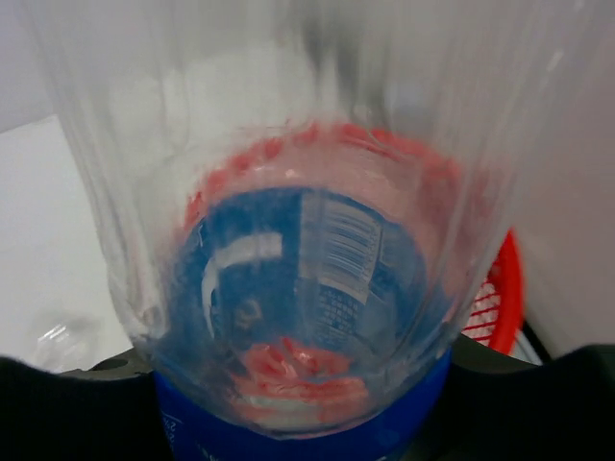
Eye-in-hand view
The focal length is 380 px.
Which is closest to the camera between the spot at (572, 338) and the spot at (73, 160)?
spot at (572, 338)

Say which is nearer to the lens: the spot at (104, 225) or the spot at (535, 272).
spot at (535, 272)

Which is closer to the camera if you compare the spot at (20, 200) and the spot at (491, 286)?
spot at (491, 286)

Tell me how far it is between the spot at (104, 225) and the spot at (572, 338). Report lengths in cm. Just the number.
60.4

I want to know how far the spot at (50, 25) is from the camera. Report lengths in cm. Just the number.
48.3

